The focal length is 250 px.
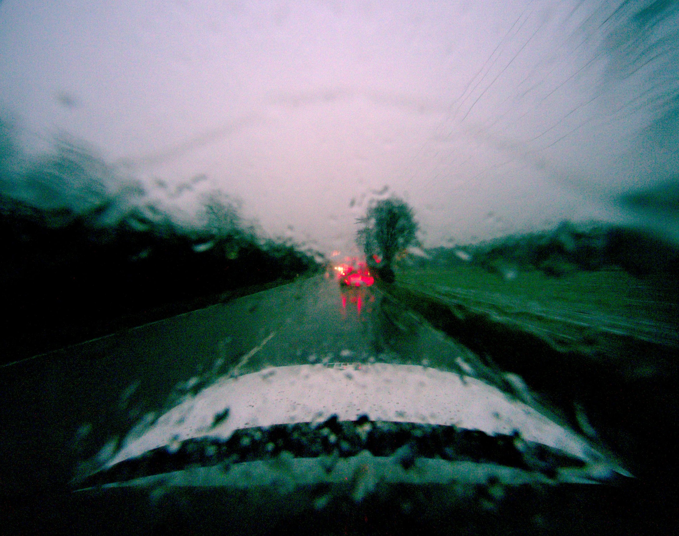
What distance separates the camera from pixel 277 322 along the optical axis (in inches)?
289

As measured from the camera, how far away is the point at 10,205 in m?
7.88

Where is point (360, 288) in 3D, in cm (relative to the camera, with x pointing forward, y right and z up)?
(1839, 116, -157)

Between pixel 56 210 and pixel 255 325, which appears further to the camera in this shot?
pixel 56 210

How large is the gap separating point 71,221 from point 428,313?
14070 mm

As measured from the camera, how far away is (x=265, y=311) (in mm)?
9119

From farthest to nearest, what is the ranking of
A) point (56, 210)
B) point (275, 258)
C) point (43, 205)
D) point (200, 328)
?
point (275, 258) → point (56, 210) → point (43, 205) → point (200, 328)

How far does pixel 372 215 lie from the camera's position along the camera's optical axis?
3246 centimetres

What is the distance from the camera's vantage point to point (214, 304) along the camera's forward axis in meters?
11.1

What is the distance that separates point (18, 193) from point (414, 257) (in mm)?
16771

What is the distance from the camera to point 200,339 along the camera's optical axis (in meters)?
5.68

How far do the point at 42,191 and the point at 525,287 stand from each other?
1712 inches

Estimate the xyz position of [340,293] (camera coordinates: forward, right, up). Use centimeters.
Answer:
(1831, -26, -193)

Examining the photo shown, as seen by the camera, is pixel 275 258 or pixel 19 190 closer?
pixel 19 190

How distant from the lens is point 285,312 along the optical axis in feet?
29.1

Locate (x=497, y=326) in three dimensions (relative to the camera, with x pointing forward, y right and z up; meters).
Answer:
(6.15, 3.72, -1.44)

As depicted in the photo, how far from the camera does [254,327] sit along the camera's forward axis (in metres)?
6.63

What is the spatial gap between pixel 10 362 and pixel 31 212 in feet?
23.1

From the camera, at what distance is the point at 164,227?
1581 centimetres

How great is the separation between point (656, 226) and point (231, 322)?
8990mm

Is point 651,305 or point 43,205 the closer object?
point 651,305

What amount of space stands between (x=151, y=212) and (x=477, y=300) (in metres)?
24.0

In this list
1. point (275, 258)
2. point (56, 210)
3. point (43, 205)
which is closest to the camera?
point (43, 205)
